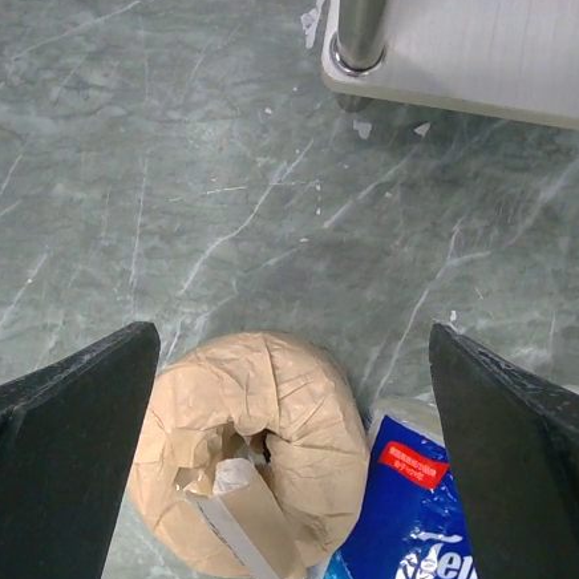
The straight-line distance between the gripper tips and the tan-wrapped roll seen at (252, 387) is 7.5 cm.
